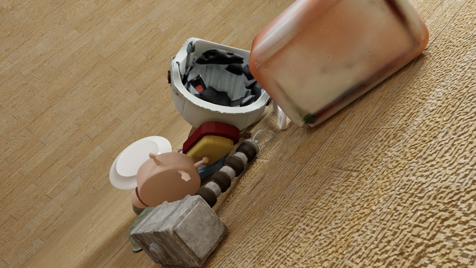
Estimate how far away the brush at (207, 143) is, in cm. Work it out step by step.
Edge pixels: (226, 123), (194, 162)
Real size across the view ≈ 10.9 cm
Size in the image = sqrt((226 - 194)^2 + (162 - 123)^2) = 50 px
Focal length ≈ 340 px
Depth = focal length * real size / size in the image = 340 * 10.9 / 50 = 74.1 cm
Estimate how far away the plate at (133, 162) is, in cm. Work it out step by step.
Edge pixels: (113, 185), (162, 137)
Real size across the view ≈ 19.0 cm
Size in the image = sqrt((162 - 113)^2 + (185 - 137)^2) = 69 px
Depth = focal length * real size / size in the image = 340 * 19.0 / 69 = 93.6 cm
